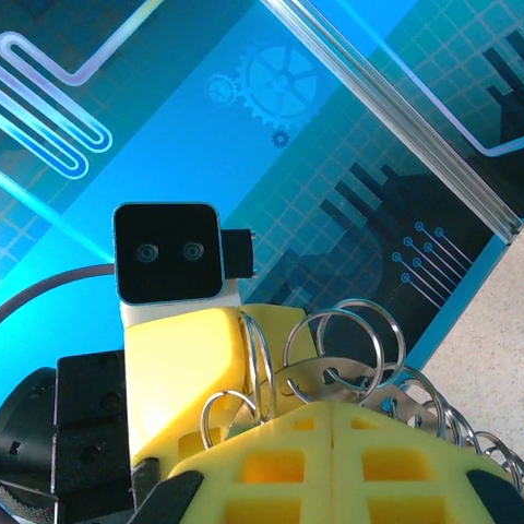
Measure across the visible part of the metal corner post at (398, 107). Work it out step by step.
Real size ≈ 5.4 cm
Opposite edges: (384, 122), (406, 100)
Size in the image = √((406 - 384)² + (122 - 100)²) = 31 px
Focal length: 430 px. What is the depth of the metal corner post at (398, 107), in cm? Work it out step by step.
Depth = focal length × real size / size in the image = 430 × 5.4 / 31 = 74.9 cm
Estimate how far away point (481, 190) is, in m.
0.803
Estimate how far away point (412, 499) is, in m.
0.058
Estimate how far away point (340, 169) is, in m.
0.760
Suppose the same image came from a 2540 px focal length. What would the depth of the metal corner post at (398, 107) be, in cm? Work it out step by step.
Depth = focal length × real size / size in the image = 2540 × 5.4 / 31 = 442.5 cm
